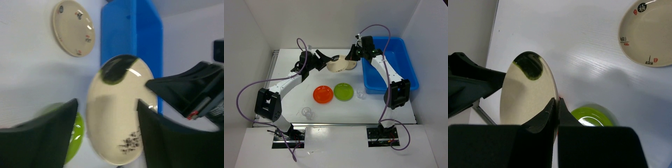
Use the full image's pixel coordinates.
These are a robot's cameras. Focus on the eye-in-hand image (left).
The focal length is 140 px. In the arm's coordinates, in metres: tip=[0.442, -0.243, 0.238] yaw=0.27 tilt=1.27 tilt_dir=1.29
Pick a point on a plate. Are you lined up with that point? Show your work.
Plate: at (119, 105)
Where the gripper would land if lowered straight down: (90, 100)
Gap right in the picture ≈ 0.046 m
Gap up in the picture ≈ -0.009 m
Picture right, in the arm's axes = (cos(yaw), sin(yaw)) = (cos(0.27), sin(0.27)) = (0.964, 0.267)
Picture up, in the arm's axes = (-sin(yaw), cos(yaw)) = (-0.267, 0.964)
Move = gap right × picture right + gap up × picture up = 0.046 × (0.964, 0.267) + (-0.009) × (-0.267, 0.964) = (0.047, 0.004) m
Target = tip + move = (0.442, -0.243) + (0.047, 0.004) = (0.489, -0.239) m
Distance to move = √(0.047² + 0.004²) = 0.047 m
Lined up (within 0.02 m)? 0.047 ≥ 0.02, so no
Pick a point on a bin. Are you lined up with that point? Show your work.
Bin: at (131, 31)
Where the gripper would land if lowered straight down: (90, 100)
Gap right in the picture ≈ 0.235 m
Gap up in the picture ≈ 0.188 m
Picture right, in the arm's axes = (cos(yaw), sin(yaw)) = (cos(0.27), sin(0.27)) = (0.964, 0.267)
Picture up, in the arm's axes = (-sin(yaw), cos(yaw)) = (-0.267, 0.964)
Move = gap right × picture right + gap up × picture up = 0.235 × (0.964, 0.267) + 0.188 × (-0.267, 0.964) = (0.176, 0.244) m
Target = tip + move = (0.442, -0.243) + (0.176, 0.244) = (0.618, 0.001) m
Distance to move = √(0.176² + 0.244²) = 0.301 m
Lined up (within 0.02 m)? 0.301 ≥ 0.02, so no
